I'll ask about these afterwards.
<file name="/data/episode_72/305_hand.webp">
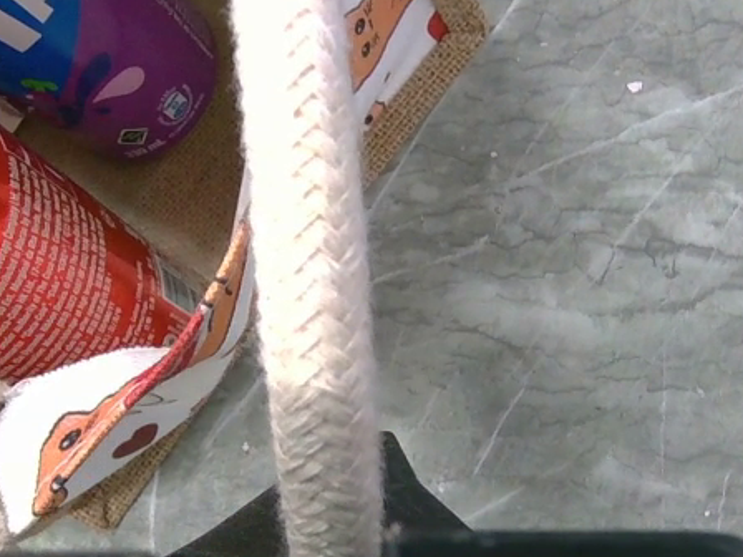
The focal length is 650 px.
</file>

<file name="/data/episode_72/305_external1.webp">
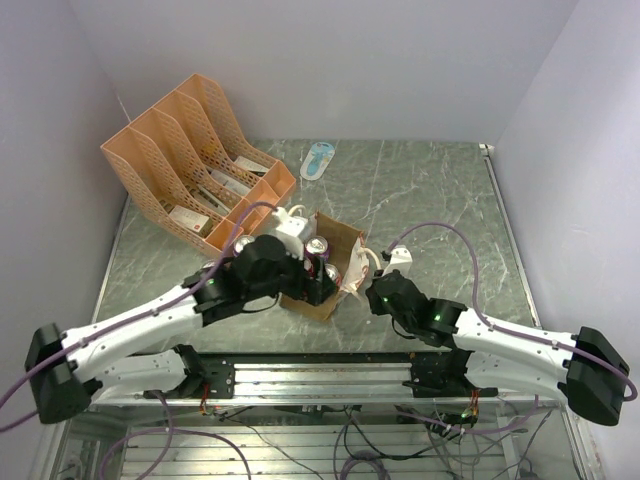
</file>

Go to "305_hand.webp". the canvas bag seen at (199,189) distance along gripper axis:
11.4 centimeters.
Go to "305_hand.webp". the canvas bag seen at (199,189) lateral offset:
6.4 centimeters to the left.
